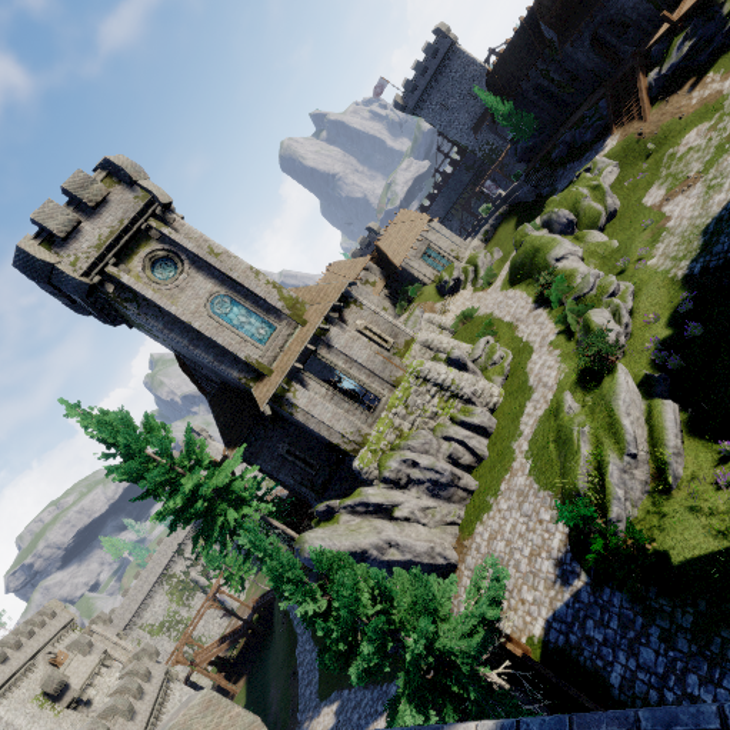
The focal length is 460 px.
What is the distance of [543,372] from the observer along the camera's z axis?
2337 cm

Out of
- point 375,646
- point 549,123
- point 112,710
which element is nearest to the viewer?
point 375,646

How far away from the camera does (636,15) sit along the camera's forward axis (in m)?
33.7

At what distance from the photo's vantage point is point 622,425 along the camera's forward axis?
52.4 ft

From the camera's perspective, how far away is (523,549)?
17878mm

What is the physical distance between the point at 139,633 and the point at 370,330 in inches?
2860

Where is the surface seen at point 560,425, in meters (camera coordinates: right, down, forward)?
(7.92, 2.37, 18.81)

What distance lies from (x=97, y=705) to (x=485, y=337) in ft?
169

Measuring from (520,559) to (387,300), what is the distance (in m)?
35.3

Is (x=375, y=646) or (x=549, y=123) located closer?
(x=375, y=646)

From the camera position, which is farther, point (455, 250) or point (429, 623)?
point (455, 250)

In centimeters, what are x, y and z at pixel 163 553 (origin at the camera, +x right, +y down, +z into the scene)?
(-3312, 3065, 7643)

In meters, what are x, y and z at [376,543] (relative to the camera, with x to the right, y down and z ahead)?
(0.49, 7.98, 21.11)

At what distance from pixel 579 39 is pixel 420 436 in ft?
121

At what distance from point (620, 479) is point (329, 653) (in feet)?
34.5

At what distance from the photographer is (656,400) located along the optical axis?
659 inches

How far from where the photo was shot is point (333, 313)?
27.1 meters

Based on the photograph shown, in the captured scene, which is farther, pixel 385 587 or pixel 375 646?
pixel 385 587

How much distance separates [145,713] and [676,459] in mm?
42747

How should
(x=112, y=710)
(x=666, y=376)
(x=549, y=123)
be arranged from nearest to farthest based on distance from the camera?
(x=666, y=376) < (x=112, y=710) < (x=549, y=123)

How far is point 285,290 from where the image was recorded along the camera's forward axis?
25.8 m

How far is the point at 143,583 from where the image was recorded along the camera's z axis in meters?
75.1

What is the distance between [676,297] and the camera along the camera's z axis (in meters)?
20.9
